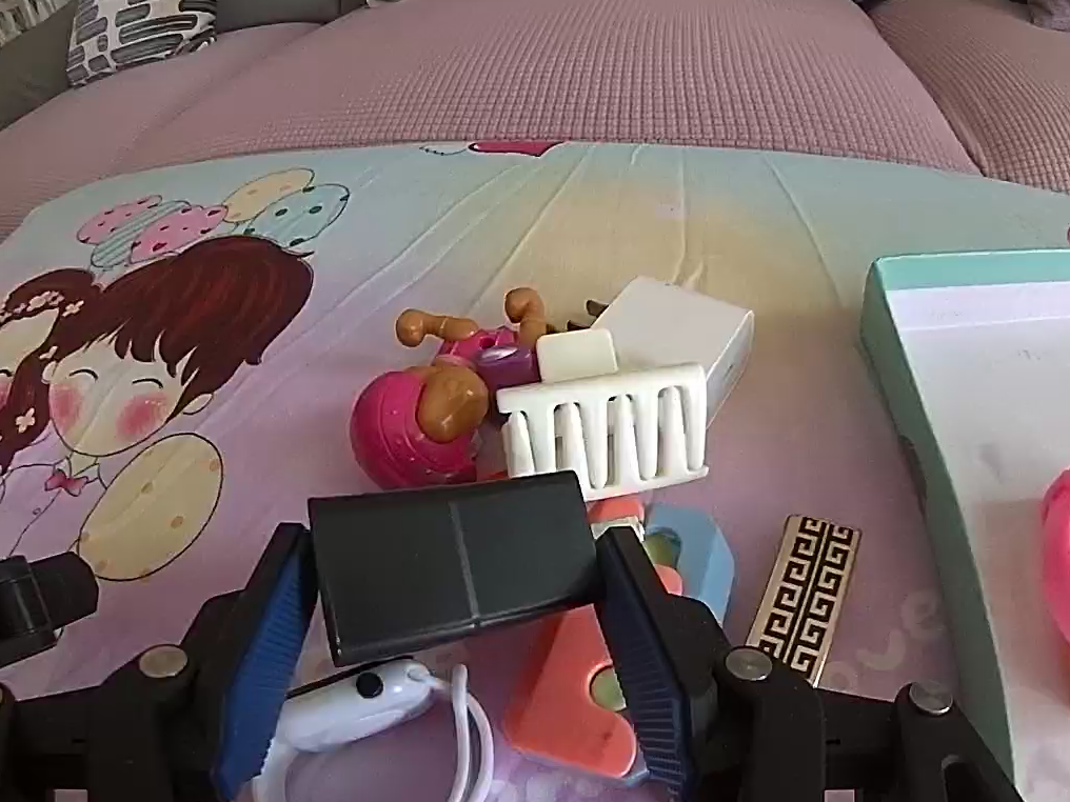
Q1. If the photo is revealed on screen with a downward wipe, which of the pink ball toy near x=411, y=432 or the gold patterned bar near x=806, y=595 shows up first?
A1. The pink ball toy

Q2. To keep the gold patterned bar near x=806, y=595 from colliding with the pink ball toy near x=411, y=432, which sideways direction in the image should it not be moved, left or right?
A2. Left

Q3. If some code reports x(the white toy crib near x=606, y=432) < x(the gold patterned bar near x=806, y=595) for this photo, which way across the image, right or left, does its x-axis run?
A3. Right

